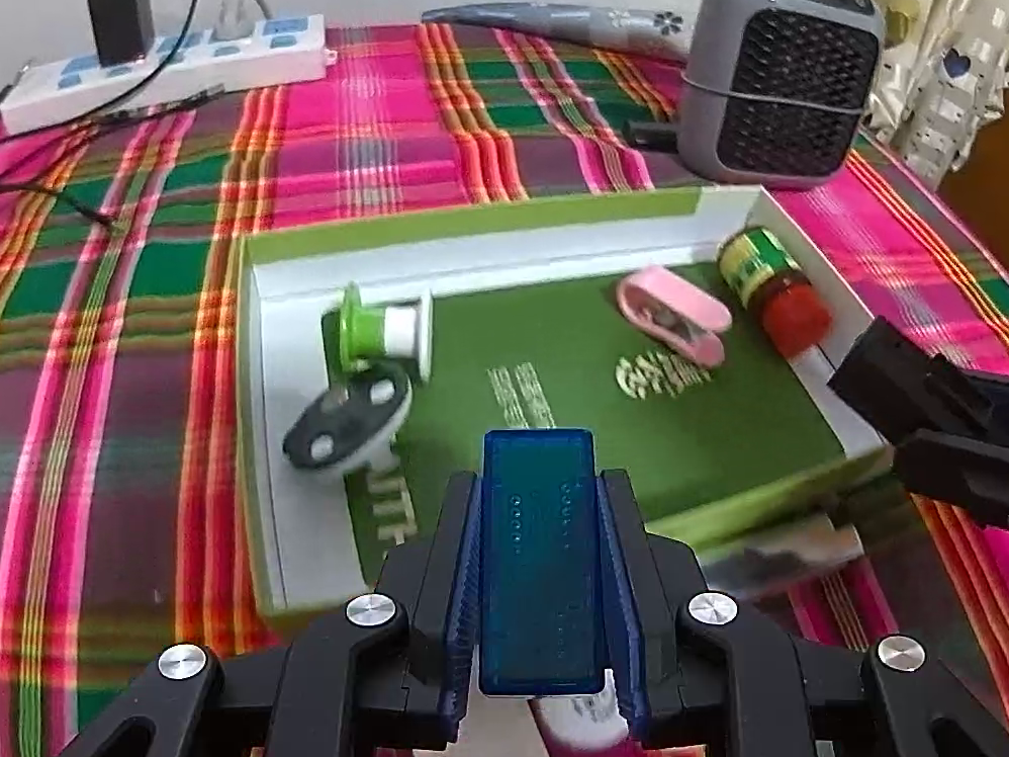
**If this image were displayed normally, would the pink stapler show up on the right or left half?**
right

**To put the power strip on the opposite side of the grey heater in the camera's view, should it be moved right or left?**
right

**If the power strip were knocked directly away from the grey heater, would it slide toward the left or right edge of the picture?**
left

